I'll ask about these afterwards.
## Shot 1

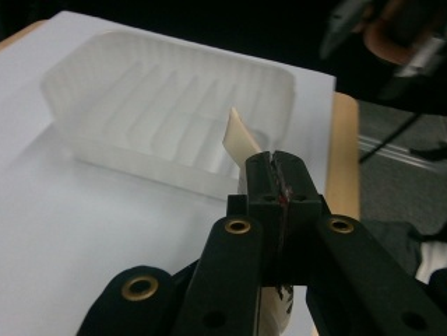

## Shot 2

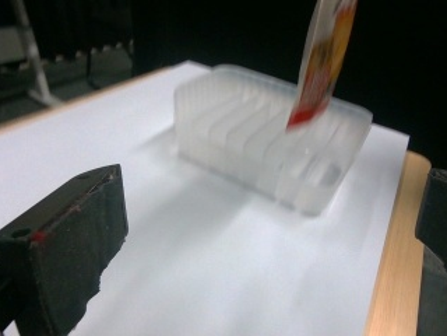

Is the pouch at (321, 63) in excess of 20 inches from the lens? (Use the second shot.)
No

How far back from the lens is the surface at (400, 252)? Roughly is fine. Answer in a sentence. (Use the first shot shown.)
The range from the camera to the surface at (400, 252) is 15 inches.

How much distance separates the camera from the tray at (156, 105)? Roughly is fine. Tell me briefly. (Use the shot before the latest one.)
The tray at (156, 105) is at a depth of 13 inches.

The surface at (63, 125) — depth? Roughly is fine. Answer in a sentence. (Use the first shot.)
Measured from the camera, the surface at (63, 125) is 12 inches away.

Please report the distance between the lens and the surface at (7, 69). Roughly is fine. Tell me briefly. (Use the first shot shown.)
The surface at (7, 69) sits 17 inches from the camera.

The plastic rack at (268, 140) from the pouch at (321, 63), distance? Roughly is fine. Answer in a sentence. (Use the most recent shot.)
A string stretched from the plastic rack at (268, 140) to the pouch at (321, 63) would measure 6 inches.

